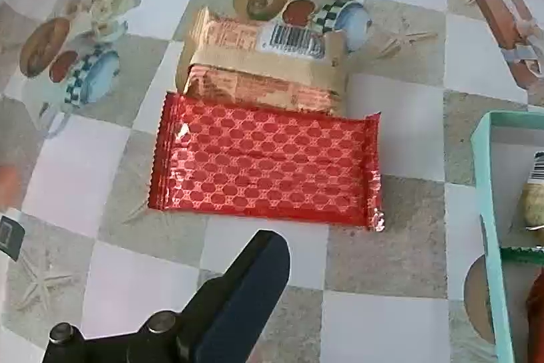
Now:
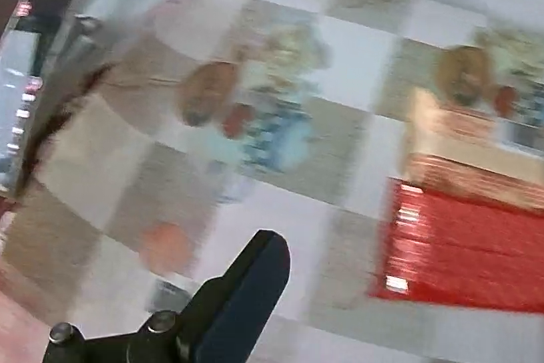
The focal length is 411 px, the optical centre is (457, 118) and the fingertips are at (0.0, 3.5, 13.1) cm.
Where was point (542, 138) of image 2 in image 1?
[316, 39]
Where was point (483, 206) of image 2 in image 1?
[251, 110]
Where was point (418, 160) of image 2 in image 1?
[191, 71]
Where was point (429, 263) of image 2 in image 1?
[194, 170]
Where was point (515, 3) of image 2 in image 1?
out of view
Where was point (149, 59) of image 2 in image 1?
[3, 26]
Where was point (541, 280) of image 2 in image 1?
[315, 186]
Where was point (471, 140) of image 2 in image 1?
[236, 46]
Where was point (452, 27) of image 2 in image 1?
out of view
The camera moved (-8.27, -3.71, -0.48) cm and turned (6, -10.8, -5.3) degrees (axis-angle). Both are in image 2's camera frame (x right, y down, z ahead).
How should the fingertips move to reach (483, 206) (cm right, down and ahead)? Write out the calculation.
In image 1: (251, 110)
Lens distortion: too large to triangulate
Depth by eye ~ 20.8 cm
Right of the camera = (x - centre x) * depth / focal length = (483 - 457) * 20.8 / 411 = 1.3 cm
Down from the camera = (y - centre y) * depth / focal length = (206 - 118) * 20.8 / 411 = 4.5 cm
Offset = (right, down, depth) - fingertips = (1.3, 4.5, 20.8) - (0.0, 3.5, 13.1) = (1.3, 1.0, 7.7) cm
Would the fingertips close on that exact spot? no
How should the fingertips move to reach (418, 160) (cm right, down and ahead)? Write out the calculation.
In image 1: (191, 71)
Lens distortion: too large to triangulate
Depth by eye ~ 21.2 cm
Right of the camera = (x - centre x) * depth / focal length = (418 - 457) * 21.2 / 411 = -2.0 cm
Down from the camera = (y - centre y) * depth / focal length = (160 - 118) * 21.2 / 411 = 2.2 cm
Offset = (right, down, depth) - fingertips = (-2.0, 2.2, 21.2) - (0.0, 3.5, 13.1) = (-2.0, -1.3, 8.1) cm
Would the fingertips close on that exact spot? no
